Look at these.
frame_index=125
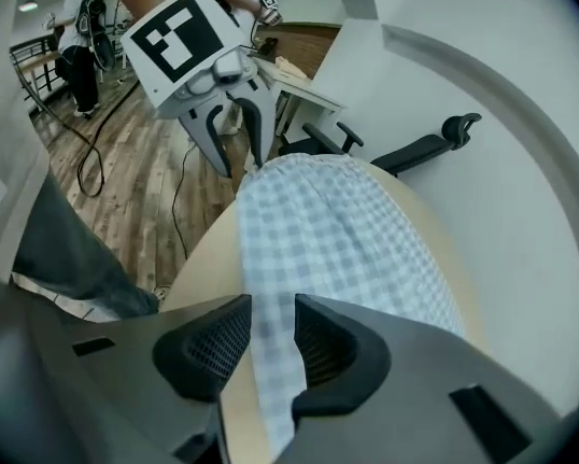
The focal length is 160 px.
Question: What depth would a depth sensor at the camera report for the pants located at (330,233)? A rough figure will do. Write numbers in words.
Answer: One hundred ninety-six millimetres

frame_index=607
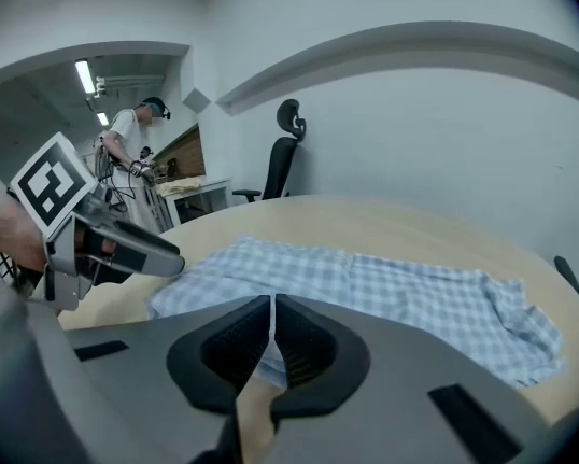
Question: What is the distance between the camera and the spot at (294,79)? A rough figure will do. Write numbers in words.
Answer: Seven hundred ninety millimetres

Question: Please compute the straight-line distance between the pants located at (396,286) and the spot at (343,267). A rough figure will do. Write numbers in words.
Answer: Seventy-six millimetres

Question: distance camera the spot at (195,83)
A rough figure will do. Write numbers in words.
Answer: Nine hundred twenty-nine millimetres

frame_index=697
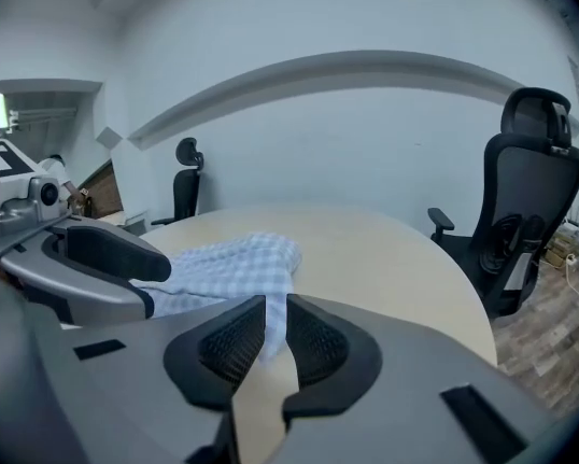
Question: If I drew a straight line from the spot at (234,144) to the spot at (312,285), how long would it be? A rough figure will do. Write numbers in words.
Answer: One thousand sixty-two millimetres

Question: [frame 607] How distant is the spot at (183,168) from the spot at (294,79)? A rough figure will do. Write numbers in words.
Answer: Two thousand six hundred seventy-one millimetres

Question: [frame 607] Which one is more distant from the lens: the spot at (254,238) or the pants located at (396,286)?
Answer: The spot at (254,238)

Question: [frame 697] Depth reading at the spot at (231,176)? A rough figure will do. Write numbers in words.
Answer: One thousand fifty-seven millimetres

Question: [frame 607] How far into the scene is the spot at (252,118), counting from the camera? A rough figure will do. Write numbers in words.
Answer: One thousand one hundred thirty-one millimetres

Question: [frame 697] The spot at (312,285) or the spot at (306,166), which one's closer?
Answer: The spot at (312,285)

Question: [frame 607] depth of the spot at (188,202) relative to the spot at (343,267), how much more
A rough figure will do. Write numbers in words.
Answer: Two thousand six hundred eighty-nine millimetres

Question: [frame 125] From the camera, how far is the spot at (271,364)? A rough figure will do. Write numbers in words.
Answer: One hundred seven millimetres

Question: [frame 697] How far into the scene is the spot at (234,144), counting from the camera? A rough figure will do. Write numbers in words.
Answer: Nine hundred sixty-six millimetres

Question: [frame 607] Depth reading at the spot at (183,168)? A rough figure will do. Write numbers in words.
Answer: Two thousand five hundred twenty-eight millimetres

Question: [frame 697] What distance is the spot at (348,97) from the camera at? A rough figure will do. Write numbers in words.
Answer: Seven hundred thirty millimetres

